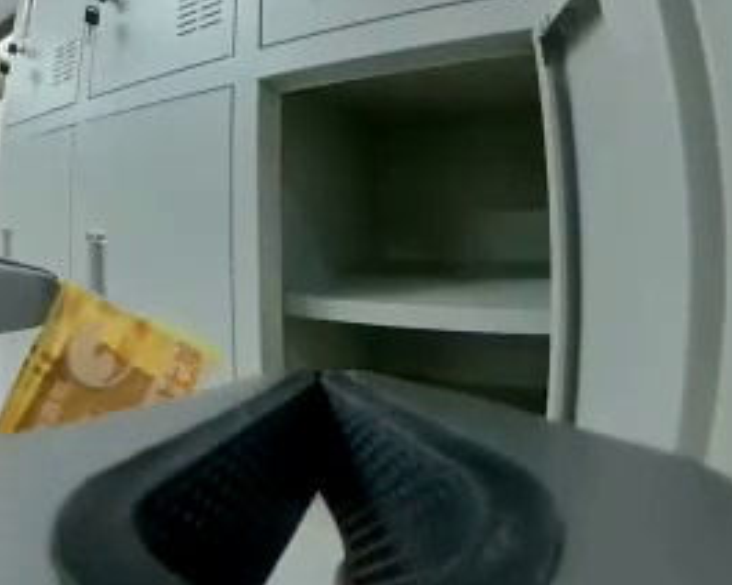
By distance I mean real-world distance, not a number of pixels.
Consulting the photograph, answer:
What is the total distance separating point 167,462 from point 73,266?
53.2cm

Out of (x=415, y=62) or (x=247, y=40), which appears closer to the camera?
(x=415, y=62)

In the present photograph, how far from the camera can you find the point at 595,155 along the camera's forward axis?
8.96 inches

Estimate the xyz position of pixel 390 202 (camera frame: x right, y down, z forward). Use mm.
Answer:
(44, -150, 705)

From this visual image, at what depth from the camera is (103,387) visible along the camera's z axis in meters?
0.185

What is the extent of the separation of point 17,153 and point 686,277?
78.8 centimetres

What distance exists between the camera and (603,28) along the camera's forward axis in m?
0.179

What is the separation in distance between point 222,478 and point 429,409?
0.149 ft

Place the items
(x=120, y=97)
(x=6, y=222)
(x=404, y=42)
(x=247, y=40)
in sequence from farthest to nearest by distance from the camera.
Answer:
(x=6, y=222) > (x=120, y=97) > (x=247, y=40) > (x=404, y=42)

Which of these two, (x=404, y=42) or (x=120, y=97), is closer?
(x=404, y=42)

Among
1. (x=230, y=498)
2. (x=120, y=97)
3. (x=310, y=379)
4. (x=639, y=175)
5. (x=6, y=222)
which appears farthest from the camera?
(x=6, y=222)

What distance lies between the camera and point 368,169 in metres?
0.654

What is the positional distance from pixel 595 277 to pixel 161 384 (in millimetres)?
254

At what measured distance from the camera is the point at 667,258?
0.150 metres

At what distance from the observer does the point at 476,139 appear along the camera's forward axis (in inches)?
24.93

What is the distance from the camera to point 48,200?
0.485m

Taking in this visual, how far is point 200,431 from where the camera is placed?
0.272ft

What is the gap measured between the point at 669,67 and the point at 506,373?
61.2 centimetres

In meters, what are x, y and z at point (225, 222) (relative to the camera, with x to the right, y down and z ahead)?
(-0.130, -0.061, 0.369)

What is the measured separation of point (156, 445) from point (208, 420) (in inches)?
0.55

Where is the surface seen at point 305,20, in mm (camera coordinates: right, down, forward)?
(-51, -230, 302)

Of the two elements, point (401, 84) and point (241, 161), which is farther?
point (401, 84)

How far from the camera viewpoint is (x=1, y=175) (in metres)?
0.541
